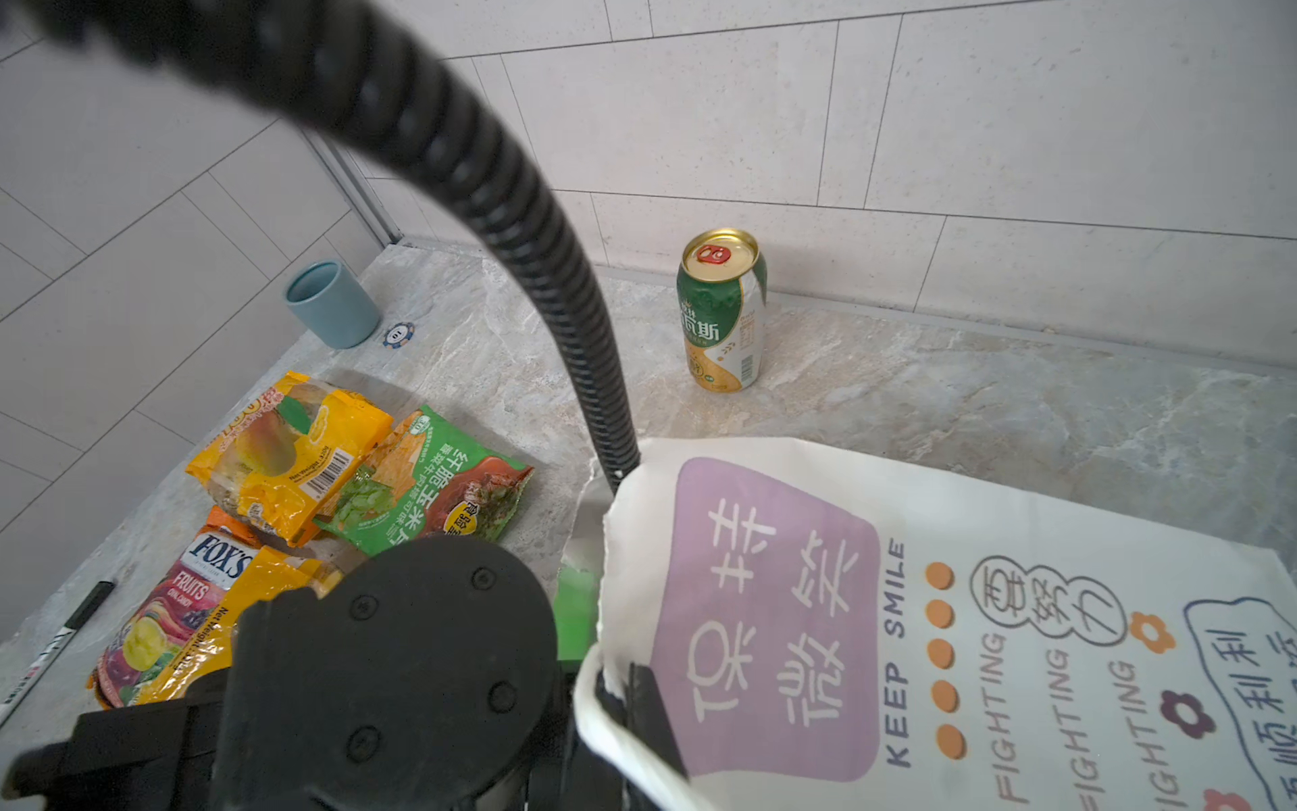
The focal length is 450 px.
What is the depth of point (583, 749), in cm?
7.3
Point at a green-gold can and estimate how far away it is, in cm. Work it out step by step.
Pixel: (723, 263)
Edges: (680, 310), (765, 310)
Span in pixels = 765 − 680 = 85 px
Physical span ≈ 6.2 cm
Depth = focal length × physical span / span in pixels = 450 × 6.2 / 85 = 32.8 cm
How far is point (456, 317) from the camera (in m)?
0.551
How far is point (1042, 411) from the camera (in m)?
0.330
